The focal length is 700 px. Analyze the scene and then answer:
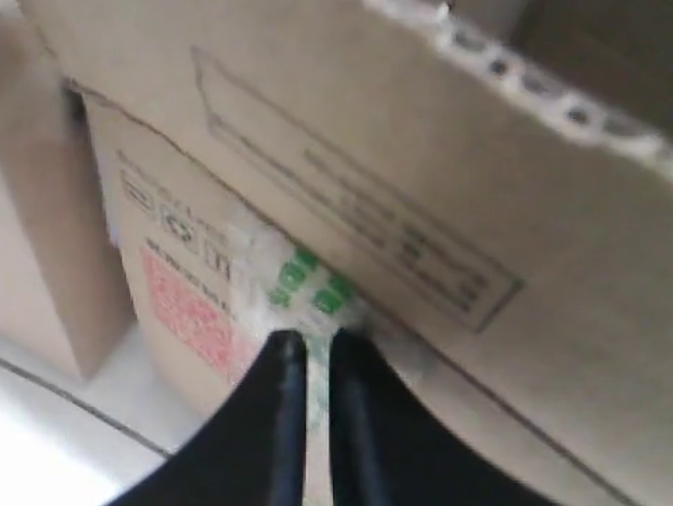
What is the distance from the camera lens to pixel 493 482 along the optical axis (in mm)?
72

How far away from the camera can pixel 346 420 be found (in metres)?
0.094

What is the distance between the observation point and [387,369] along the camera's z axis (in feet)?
0.334

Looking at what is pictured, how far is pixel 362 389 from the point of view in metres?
0.094

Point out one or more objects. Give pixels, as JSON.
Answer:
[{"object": "narrow box", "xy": [414, 190]}, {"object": "green-printed tape", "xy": [315, 278]}, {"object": "wide box", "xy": [0, 220]}]

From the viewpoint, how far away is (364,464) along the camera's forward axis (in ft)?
0.255

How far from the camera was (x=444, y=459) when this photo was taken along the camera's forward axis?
0.077 metres

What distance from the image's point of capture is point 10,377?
276 mm
